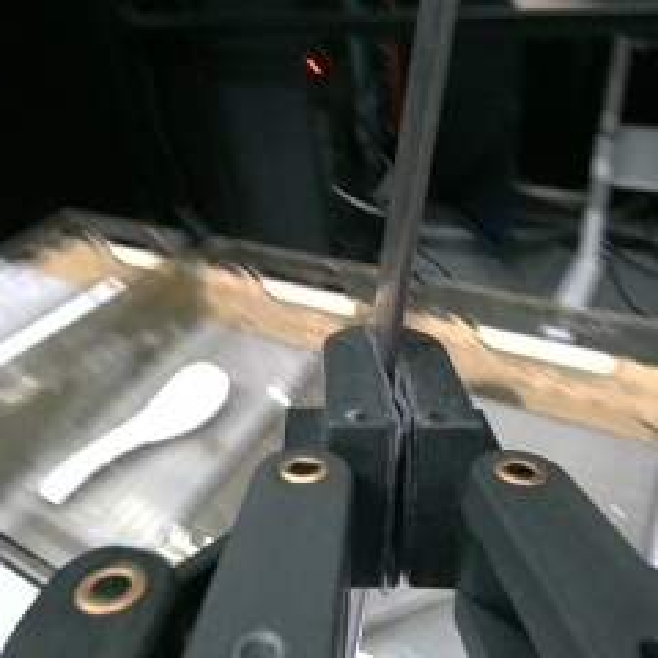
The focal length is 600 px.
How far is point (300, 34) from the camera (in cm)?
123.6
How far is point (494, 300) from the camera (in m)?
0.365
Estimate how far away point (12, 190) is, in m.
1.092
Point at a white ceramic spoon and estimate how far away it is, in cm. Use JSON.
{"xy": [187, 404], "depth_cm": 40.6}
